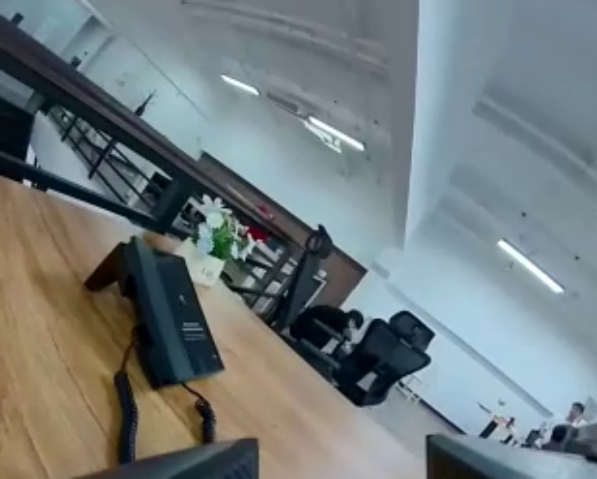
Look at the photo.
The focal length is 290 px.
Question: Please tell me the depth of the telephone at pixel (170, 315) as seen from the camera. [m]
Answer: 0.350

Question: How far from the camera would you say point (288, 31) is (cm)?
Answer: 406.3

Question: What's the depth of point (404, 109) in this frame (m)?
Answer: 1.895

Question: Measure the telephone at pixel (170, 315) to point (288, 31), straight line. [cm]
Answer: 491.3

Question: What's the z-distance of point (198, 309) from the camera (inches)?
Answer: 16.1

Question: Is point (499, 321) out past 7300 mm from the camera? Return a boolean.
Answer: False

